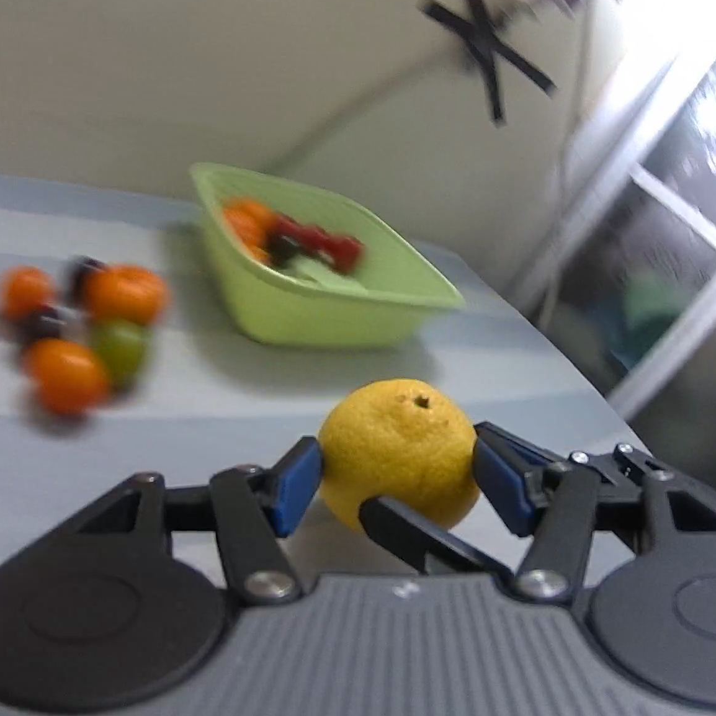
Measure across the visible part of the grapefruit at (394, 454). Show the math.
True size ≈ 4.4 cm
Edges: (324, 457), (473, 452)
Apparent size = √((473 - 324)² + (457 - 452)²) = 149 px
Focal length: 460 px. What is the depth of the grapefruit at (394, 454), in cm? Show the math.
Depth = focal length · true size / apparent size = 460 · 4.4 / 149 = 13.6 cm
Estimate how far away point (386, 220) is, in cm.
52.3
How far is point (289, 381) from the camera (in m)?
0.240
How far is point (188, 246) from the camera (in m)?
0.297
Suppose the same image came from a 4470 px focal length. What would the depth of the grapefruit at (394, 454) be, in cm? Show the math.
Depth = focal length · true size / apparent size = 4470 · 4.4 / 149 = 132.0 cm
